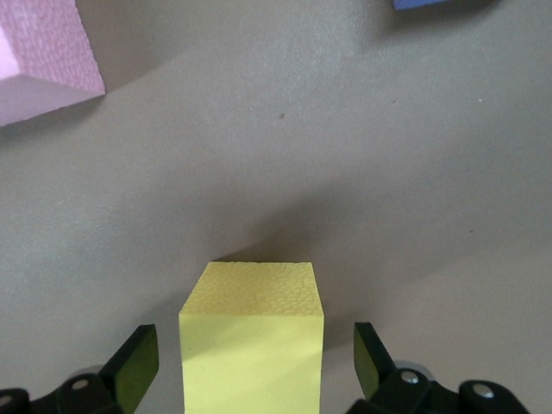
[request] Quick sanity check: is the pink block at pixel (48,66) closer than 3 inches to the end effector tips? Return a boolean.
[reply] false
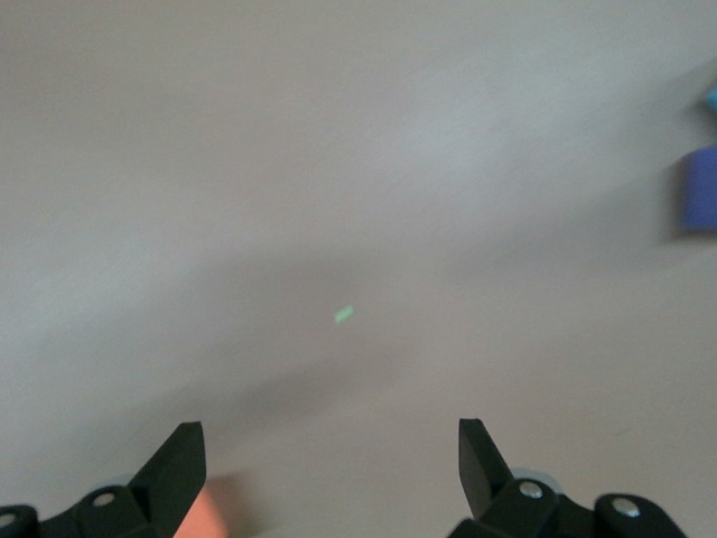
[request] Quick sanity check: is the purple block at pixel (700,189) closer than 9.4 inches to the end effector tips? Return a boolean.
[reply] false
